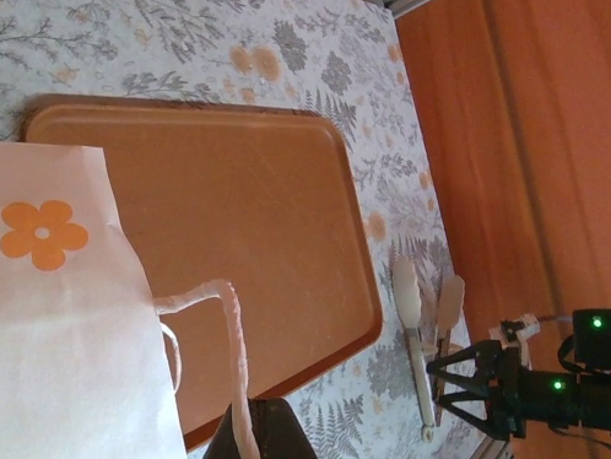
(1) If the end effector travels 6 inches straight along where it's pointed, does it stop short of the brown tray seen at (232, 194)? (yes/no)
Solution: Yes.
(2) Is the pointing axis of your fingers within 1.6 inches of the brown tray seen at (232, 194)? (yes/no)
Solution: No.
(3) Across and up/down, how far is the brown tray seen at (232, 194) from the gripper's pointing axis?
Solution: 0.8 inches to the left and 3.0 inches down.
